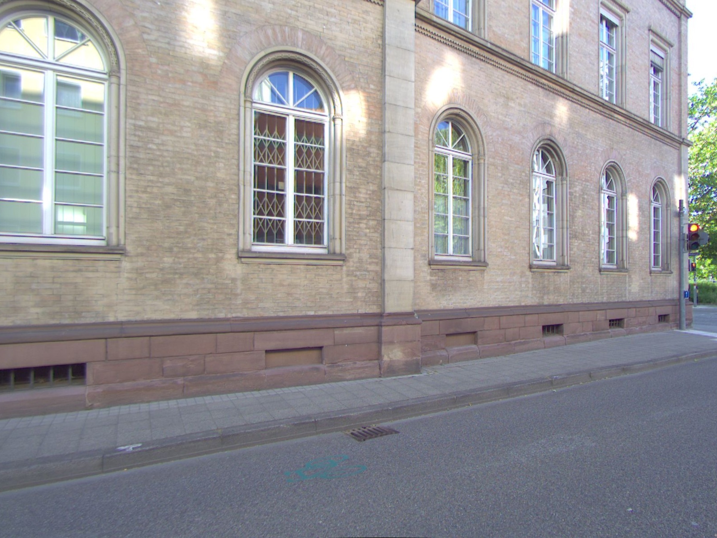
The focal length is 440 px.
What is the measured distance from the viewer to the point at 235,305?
6.03m

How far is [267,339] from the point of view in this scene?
20.1 ft

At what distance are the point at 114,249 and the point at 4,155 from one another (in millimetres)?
1785

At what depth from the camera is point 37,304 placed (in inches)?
203

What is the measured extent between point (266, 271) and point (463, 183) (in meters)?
4.65

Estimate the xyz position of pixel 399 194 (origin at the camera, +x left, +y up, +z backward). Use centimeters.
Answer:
(-67, 114, -704)

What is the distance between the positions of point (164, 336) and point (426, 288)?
14.0ft

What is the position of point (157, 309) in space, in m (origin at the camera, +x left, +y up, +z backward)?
(2.48, -0.48, -5.63)

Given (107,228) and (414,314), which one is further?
(414,314)

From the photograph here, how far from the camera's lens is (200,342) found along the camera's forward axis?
18.9 feet

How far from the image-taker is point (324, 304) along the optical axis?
659 centimetres

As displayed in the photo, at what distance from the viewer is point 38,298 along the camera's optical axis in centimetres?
514

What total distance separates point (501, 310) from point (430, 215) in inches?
96.0

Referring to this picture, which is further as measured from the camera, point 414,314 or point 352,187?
point 414,314

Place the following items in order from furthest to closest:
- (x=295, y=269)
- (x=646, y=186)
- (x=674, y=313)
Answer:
(x=674, y=313), (x=646, y=186), (x=295, y=269)

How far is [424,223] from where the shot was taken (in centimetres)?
778

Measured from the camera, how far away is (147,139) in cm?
561

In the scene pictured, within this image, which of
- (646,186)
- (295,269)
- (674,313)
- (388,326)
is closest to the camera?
(295,269)

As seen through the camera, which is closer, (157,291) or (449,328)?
(157,291)

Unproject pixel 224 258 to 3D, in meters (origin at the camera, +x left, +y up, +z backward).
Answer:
(1.78, 0.13, -6.01)

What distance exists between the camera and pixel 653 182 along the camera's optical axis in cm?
1351

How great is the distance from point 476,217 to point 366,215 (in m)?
2.79

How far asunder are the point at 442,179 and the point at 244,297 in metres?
4.37
